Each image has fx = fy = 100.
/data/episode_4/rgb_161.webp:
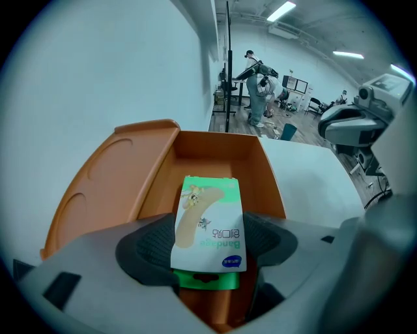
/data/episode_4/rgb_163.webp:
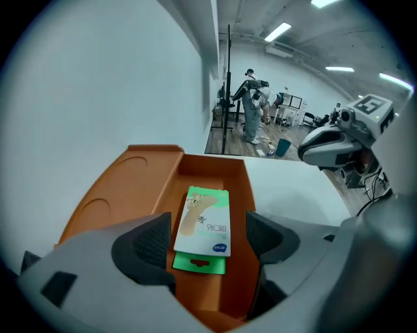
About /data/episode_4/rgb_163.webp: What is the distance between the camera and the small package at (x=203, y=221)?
14.8 centimeters.
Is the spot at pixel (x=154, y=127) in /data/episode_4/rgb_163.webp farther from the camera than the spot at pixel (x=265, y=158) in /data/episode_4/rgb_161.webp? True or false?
True.
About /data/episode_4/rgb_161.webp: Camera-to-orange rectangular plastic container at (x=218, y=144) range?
16.9 centimeters.
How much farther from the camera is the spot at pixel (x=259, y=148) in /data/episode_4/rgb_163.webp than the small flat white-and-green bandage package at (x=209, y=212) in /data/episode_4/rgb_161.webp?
196.5 centimeters.
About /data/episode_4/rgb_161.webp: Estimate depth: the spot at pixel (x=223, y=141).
16.4 centimeters.
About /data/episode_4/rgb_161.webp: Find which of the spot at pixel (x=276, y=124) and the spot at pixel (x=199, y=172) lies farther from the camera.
The spot at pixel (x=276, y=124).
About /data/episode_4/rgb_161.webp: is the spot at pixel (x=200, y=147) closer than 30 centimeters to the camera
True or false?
True.
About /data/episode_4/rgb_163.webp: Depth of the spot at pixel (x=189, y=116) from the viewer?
70.0 centimeters.
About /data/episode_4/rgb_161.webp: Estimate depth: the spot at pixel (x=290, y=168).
19.6 centimeters.
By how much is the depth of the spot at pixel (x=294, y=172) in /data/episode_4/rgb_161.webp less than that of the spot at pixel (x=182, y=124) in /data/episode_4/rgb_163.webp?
39.4 centimeters.
